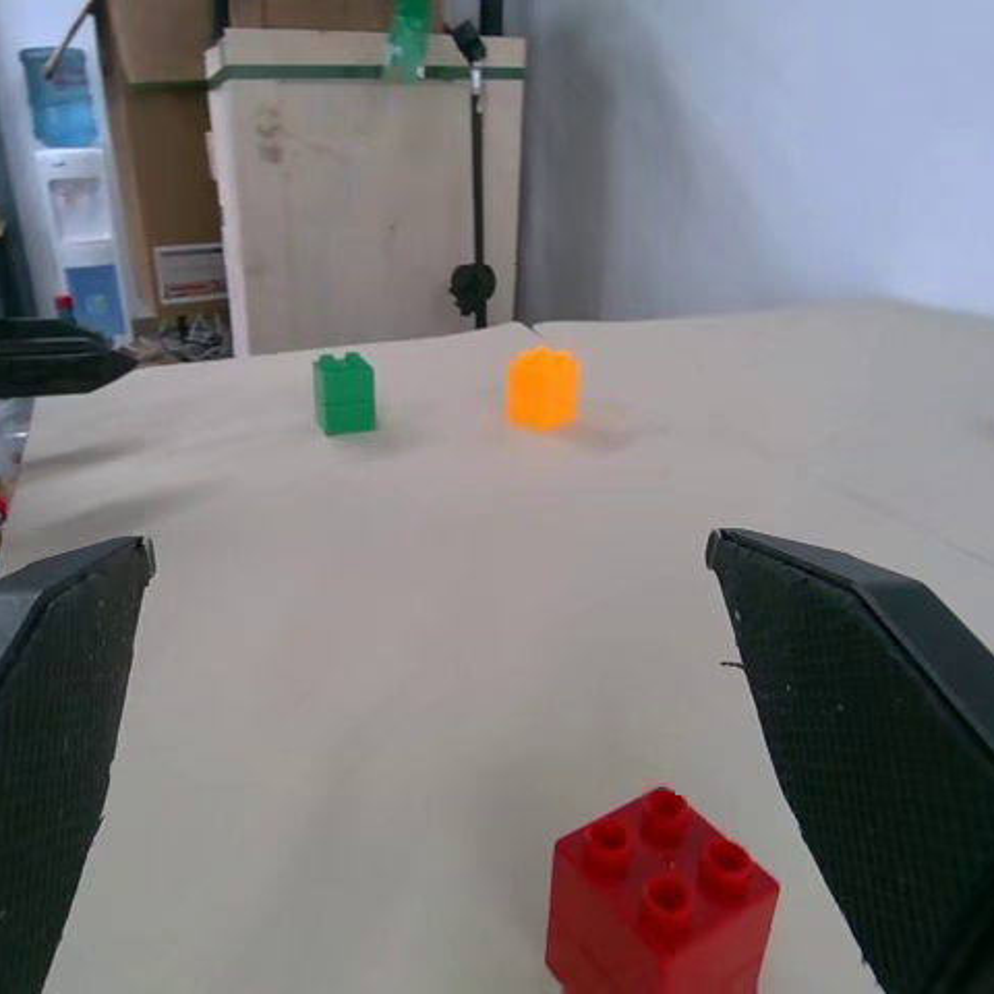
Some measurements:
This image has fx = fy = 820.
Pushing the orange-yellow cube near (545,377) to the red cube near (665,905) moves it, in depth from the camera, closer
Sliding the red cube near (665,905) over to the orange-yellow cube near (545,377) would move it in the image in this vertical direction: up.
